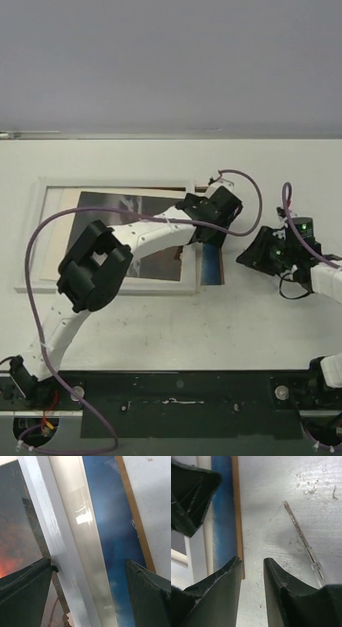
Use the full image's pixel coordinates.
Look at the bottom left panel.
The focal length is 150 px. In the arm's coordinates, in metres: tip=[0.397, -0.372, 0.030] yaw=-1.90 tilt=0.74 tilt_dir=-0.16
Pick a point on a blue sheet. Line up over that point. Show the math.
Blue sheet: pixel (113, 527)
Spot straight below the gripper: (89, 557)
Offset right in the picture ~ 0.024 m
Offset up in the picture ~ 0.031 m
Picture right, in the arm's axes = (cos(yaw), sin(yaw)) = (cos(-1.90), sin(-1.90)) = (-0.323, -0.946)
Picture up, in the arm's axes = (-sin(yaw), cos(yaw)) = (0.946, -0.323)
Move = offset right * picture right + offset up * picture up = 0.024 * (-0.323, -0.946) + 0.031 * (0.946, -0.323) = (0.022, -0.033) m
Goal = tip + move = (0.397, -0.372) + (0.022, -0.033) = (0.419, -0.405) m
Distance to move = sqrt(0.022**2 + (-0.033)**2) = 0.040 m
Lined up before moving (within 0.02 m)? 0.040 >= 0.02, so no
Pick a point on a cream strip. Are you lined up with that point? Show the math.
Cream strip: pixel (85, 527)
Spot straight below the gripper: (89, 557)
Offset right in the picture ~ -0.004 m
Offset up in the picture ~ 0.031 m
Picture right, in the arm's axes = (cos(yaw), sin(yaw)) = (cos(-1.90), sin(-1.90)) = (-0.323, -0.946)
Picture up, in the arm's axes = (-sin(yaw), cos(yaw)) = (0.946, -0.323)
Move = offset right * picture right + offset up * picture up = -0.004 * (-0.323, -0.946) + 0.031 * (0.946, -0.323) = (0.031, -0.006) m
Goal = tip + move = (0.397, -0.372) + (0.031, -0.006) = (0.428, -0.378) m
Distance to move = sqrt(0.031**2 + (-0.006)**2) = 0.032 m
Lined up (within 0.02 m)? 0.032 >= 0.02, so no
